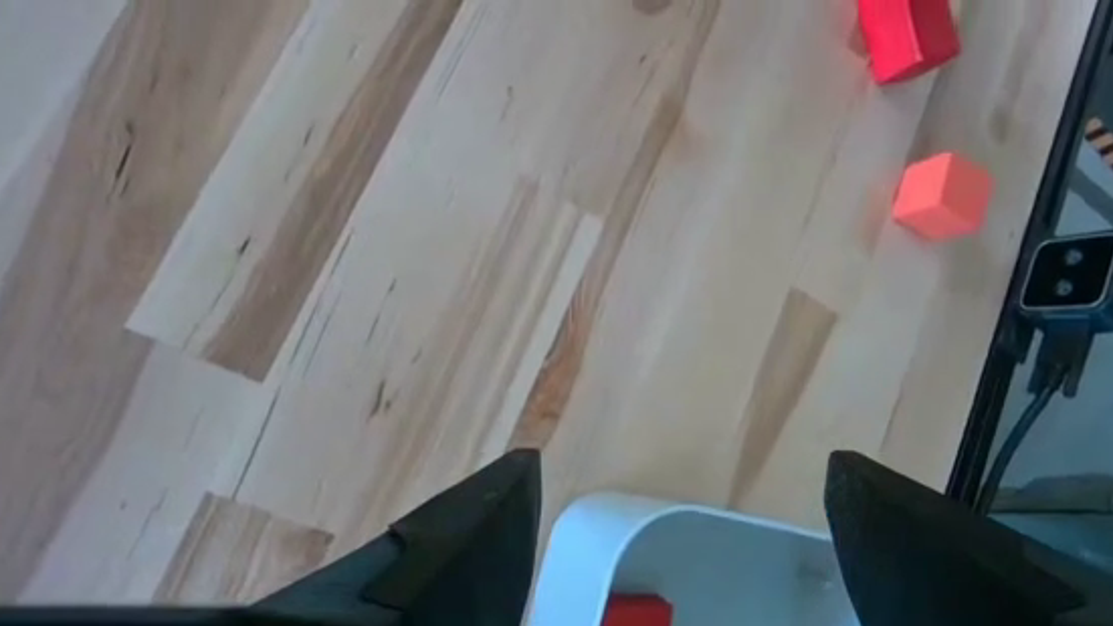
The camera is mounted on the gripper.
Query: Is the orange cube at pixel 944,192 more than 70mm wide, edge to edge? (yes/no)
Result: No.
